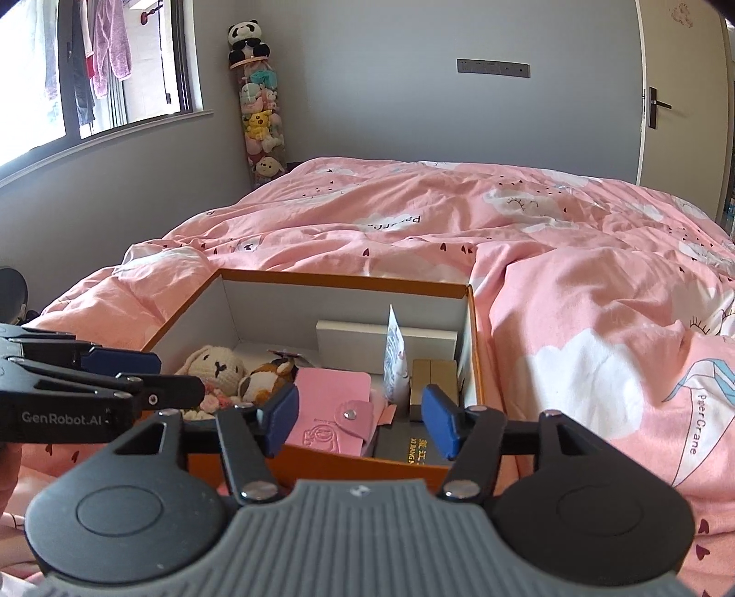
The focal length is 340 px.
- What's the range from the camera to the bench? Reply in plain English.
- I can't spot any bench.
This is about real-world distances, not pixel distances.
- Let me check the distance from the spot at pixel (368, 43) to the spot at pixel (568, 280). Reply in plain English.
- In the real scene, the spot at pixel (368, 43) and the spot at pixel (568, 280) are separated by 210.1 centimetres, point to point.
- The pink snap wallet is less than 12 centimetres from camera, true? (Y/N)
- N
